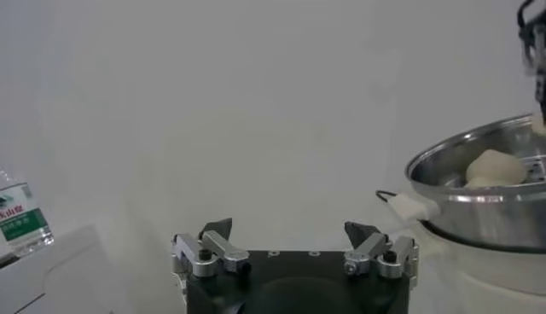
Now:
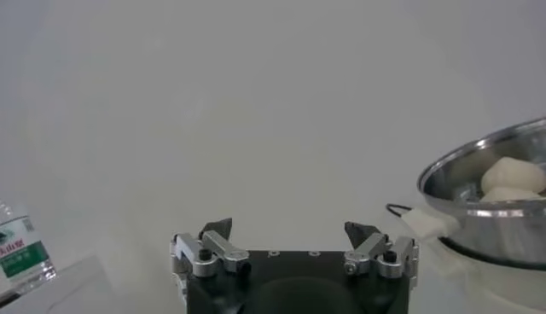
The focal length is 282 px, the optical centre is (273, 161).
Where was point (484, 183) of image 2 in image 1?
[468, 173]
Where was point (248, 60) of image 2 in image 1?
[250, 41]
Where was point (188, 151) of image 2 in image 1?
[186, 129]
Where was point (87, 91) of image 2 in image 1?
[86, 63]
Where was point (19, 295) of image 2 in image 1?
[17, 258]
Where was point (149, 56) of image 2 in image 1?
[150, 31]
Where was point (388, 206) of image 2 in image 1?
[377, 193]
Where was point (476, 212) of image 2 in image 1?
[456, 198]
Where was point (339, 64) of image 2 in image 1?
[339, 50]
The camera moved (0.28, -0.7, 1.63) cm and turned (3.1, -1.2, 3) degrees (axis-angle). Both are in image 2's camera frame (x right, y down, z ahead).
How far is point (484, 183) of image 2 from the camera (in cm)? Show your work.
Same point in image 1: (468, 173)
Lens distortion: small
Corrected for the turn = (468, 173) rotated by (-3.1, 1.2, -3) degrees = (478, 178)
Disparity in x = 478 - 484 = -6 px, too small to triangulate
Estimated depth ≈ 43.4 cm
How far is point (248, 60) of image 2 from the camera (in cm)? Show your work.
Same point in image 1: (250, 41)
Lens distortion: small
Corrected for the turn = (250, 41) rotated by (-3.1, 1.2, -3) degrees = (251, 60)
Disparity in x = 251 - 248 = 3 px, too small to triangulate
Estimated depth ≈ 67.1 cm
